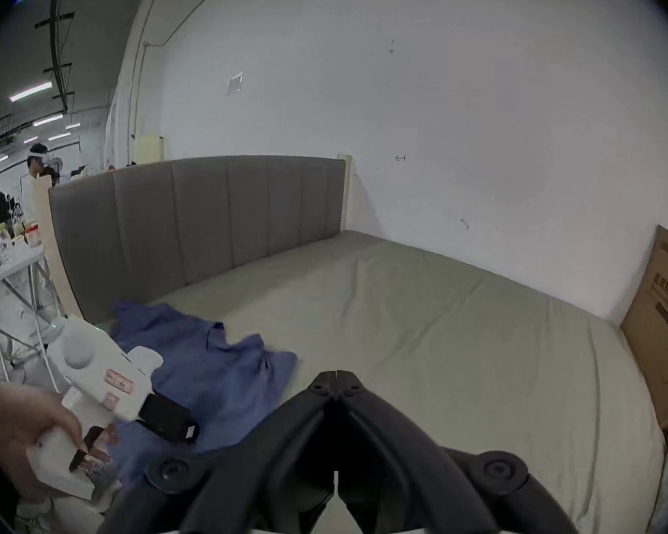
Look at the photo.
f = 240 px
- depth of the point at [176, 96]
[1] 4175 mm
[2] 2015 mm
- 2
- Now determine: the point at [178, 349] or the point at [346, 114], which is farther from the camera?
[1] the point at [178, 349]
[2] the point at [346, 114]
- 2
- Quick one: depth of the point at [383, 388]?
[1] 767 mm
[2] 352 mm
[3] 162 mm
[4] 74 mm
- 2
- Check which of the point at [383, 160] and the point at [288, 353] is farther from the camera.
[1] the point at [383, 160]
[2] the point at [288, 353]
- 1
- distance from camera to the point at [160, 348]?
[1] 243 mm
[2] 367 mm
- 2
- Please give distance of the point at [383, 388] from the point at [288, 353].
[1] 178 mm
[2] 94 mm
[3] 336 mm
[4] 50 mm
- 1
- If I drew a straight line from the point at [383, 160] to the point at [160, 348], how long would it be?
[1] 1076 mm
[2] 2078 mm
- 1
